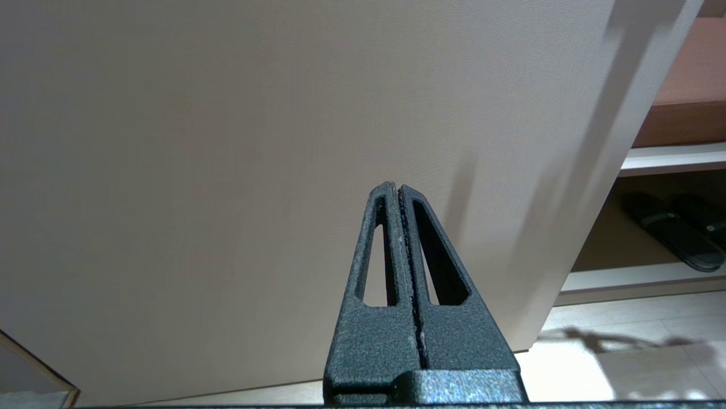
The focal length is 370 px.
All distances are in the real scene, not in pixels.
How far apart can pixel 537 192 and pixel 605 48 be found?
19.6 centimetres

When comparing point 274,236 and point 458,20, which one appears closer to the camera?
point 458,20

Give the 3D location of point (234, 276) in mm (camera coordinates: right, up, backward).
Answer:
(-196, -103, -563)

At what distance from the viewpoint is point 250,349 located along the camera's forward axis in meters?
0.70

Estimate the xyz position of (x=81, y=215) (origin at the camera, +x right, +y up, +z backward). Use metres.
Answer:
(-0.354, -0.009, -0.463)

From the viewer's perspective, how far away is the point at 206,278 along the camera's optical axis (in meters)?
0.56

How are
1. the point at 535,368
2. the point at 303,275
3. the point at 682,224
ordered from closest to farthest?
1. the point at 303,275
2. the point at 535,368
3. the point at 682,224

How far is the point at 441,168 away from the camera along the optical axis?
47.4 centimetres

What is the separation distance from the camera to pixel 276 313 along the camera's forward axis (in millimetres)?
637

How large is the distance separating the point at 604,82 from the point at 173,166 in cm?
50.8

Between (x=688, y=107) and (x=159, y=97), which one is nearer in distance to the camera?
(x=159, y=97)

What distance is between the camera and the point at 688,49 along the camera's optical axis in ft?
2.51

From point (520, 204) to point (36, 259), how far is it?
680 mm

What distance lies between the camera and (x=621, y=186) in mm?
1110

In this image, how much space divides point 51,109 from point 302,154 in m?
0.26

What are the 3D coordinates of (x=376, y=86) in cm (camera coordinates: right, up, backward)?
(1.4, 13.1, -39.6)

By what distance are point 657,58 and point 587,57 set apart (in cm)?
8.4

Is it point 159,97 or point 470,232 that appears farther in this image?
point 470,232

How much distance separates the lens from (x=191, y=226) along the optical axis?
1.612 feet

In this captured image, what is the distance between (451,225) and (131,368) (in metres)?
0.66

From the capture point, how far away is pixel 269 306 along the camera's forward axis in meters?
0.62

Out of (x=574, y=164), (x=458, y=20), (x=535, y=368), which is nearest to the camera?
(x=458, y=20)

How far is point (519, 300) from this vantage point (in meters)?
0.70
